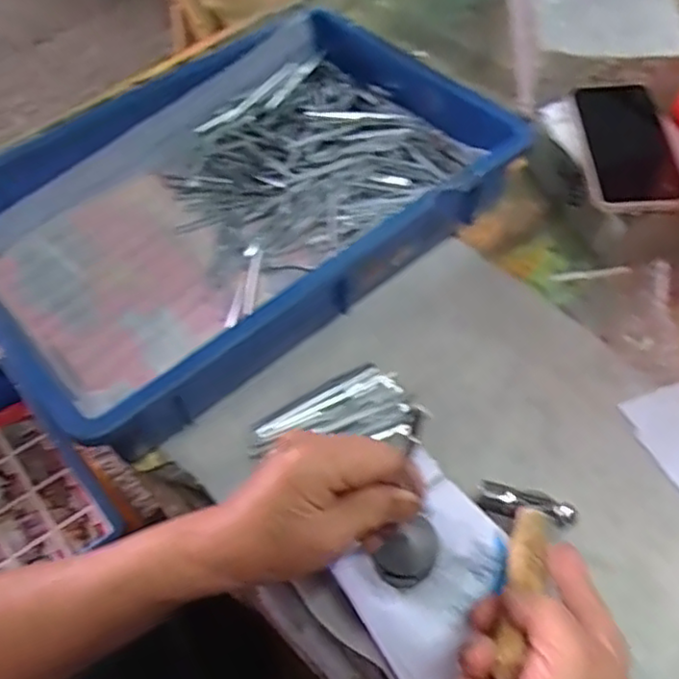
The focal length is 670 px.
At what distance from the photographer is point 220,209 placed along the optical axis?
1.947ft

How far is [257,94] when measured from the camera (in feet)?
2.07

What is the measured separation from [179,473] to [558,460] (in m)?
0.26

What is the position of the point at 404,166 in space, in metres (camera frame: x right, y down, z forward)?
(0.058, -0.153, 0.603)

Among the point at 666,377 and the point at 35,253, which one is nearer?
the point at 666,377

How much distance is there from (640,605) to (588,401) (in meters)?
0.14

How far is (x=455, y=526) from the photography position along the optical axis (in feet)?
1.30

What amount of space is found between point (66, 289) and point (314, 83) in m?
0.30

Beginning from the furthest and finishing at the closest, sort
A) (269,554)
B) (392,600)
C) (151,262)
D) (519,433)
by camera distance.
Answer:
(151,262), (519,433), (392,600), (269,554)

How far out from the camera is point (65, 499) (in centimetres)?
73.3

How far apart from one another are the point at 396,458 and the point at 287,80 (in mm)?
458

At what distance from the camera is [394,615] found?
0.37 metres

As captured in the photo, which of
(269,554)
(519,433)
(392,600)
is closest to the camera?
(269,554)

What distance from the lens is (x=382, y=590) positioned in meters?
0.38

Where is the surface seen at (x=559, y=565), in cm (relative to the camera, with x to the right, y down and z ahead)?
(11.5, 11.9, 34.2)

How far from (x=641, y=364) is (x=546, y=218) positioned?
0.16 meters

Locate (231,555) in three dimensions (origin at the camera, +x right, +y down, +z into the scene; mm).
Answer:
(-50, 101, 312)

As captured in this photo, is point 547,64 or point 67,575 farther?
point 547,64

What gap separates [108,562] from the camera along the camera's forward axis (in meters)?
0.32

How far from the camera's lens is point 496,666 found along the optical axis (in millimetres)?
287

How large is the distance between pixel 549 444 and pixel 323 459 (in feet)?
0.73

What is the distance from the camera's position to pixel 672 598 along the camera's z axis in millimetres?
401

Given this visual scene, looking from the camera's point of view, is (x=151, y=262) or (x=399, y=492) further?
(x=151, y=262)
